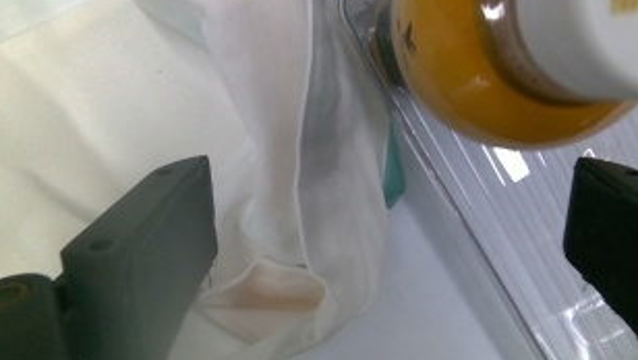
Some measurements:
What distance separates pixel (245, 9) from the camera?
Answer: about 0.146 m
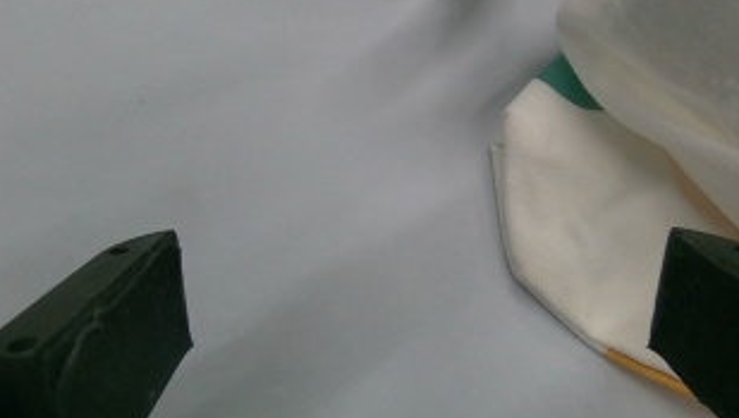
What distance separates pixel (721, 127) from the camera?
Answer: about 0.128 m
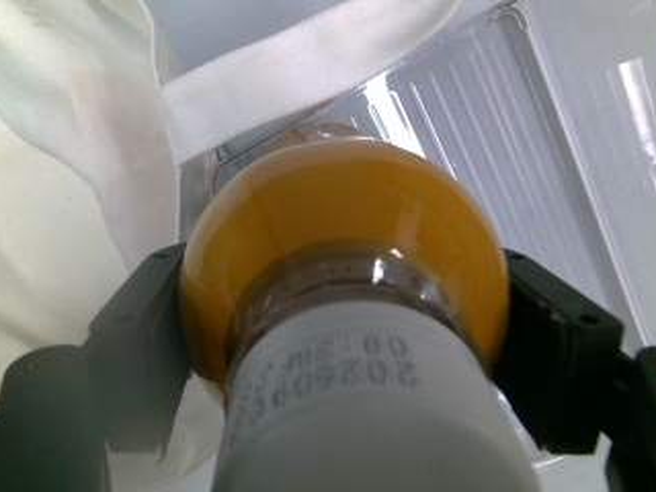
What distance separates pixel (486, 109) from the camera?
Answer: about 0.224 m
